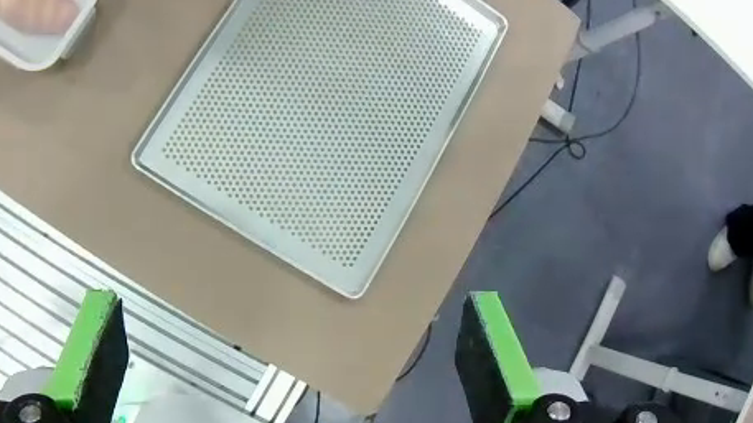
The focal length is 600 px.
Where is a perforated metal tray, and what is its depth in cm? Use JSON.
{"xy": [307, 124], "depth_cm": 69.1}
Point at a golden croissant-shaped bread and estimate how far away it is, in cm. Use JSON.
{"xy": [28, 0], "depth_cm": 62.7}
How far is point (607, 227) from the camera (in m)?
1.70
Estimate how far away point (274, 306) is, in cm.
66.2
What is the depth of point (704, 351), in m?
1.69
